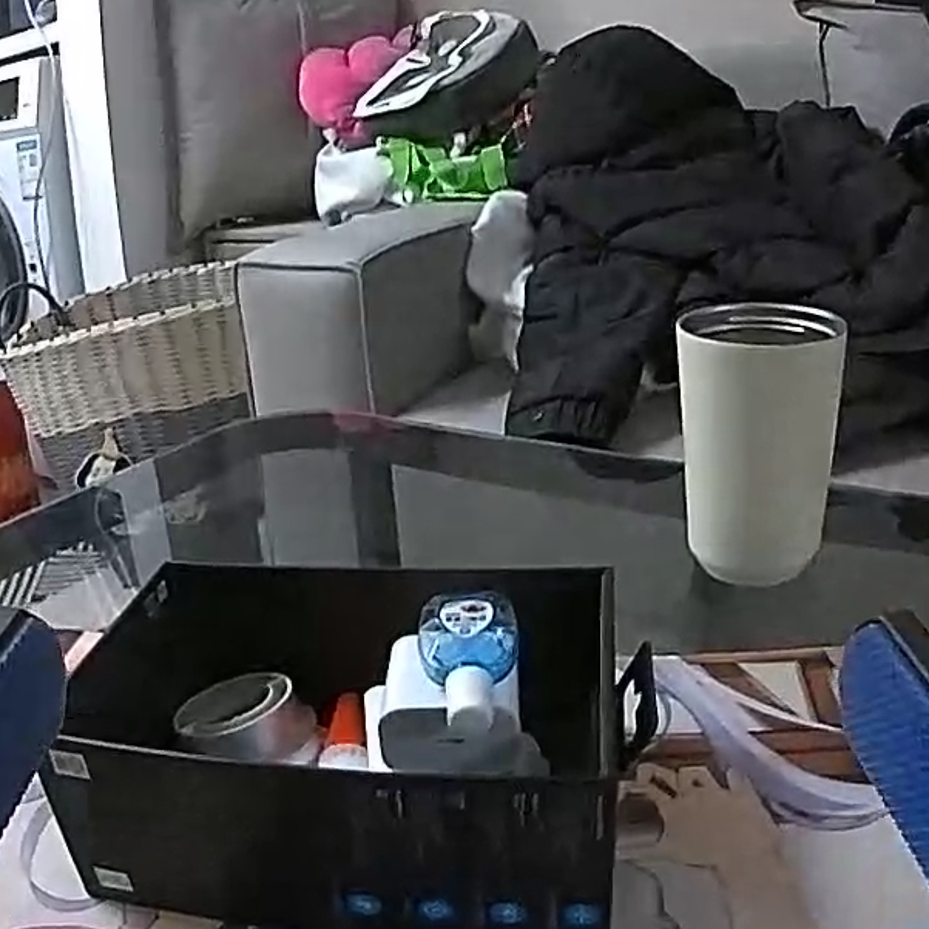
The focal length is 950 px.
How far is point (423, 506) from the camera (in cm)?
59.9
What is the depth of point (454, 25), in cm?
153.7
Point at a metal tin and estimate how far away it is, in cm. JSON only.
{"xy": [244, 716], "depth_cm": 32.2}
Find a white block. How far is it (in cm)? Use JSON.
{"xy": [418, 701], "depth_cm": 26.6}
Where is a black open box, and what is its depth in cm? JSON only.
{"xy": [349, 847], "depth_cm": 23.8}
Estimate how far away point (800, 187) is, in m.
1.02
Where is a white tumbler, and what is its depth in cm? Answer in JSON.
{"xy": [758, 439], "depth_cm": 42.2}
